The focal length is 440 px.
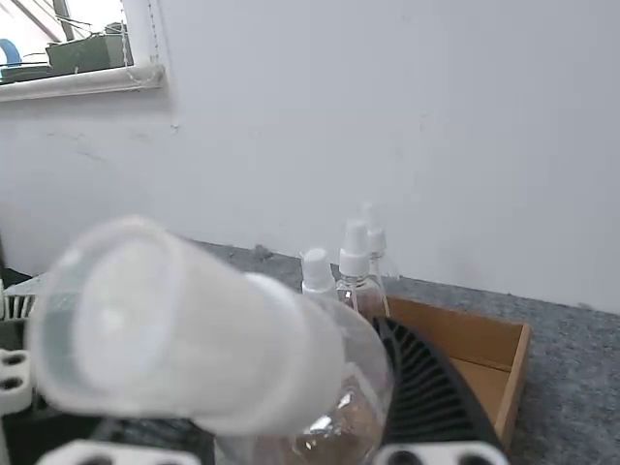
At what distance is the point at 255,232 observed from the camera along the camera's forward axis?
0.709 meters

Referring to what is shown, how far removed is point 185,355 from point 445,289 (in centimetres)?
52.4

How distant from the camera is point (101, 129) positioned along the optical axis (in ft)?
2.677

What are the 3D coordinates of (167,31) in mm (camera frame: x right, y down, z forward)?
(-225, -298, 647)

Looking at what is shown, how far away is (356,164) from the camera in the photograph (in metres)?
0.566

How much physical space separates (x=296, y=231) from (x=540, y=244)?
1.081 feet

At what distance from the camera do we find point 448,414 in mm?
86

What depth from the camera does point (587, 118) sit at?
1.377 feet

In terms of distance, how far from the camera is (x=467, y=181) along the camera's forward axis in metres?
0.501

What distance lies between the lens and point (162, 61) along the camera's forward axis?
67.6cm

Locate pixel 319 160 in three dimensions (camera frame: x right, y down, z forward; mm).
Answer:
(-1, -100, 593)

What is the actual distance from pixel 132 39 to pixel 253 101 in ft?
0.795

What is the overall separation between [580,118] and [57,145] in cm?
93.6

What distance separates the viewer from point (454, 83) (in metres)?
0.469

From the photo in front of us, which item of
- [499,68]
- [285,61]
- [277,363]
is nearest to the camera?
[277,363]

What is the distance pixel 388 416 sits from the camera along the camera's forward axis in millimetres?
90

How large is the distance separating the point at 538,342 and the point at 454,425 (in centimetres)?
41.7

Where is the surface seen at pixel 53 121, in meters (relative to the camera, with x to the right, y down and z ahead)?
(-0.536, -0.226, 0.884)

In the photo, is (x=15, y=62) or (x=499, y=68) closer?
(x=499, y=68)

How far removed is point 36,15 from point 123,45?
0.320 meters

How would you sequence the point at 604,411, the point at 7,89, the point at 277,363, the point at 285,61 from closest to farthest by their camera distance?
the point at 277,363
the point at 604,411
the point at 285,61
the point at 7,89

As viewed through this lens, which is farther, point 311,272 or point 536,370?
point 536,370
